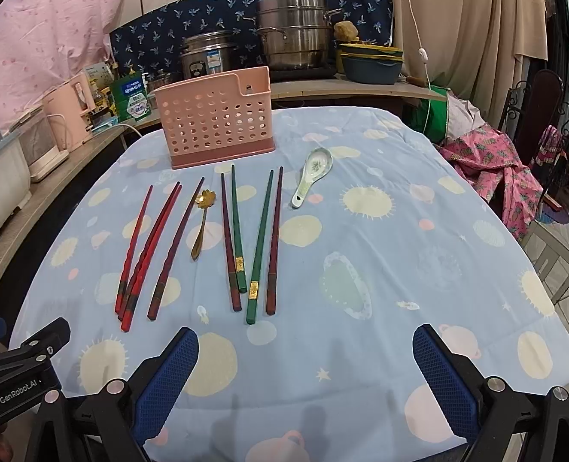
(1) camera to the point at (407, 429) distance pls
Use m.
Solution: approximately 0.12 meters
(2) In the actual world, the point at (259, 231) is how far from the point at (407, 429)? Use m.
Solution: approximately 0.23 meters
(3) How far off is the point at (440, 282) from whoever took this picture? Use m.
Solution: approximately 0.21 meters
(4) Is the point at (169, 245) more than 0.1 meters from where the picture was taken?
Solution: yes
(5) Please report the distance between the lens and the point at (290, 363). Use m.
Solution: approximately 0.17 meters
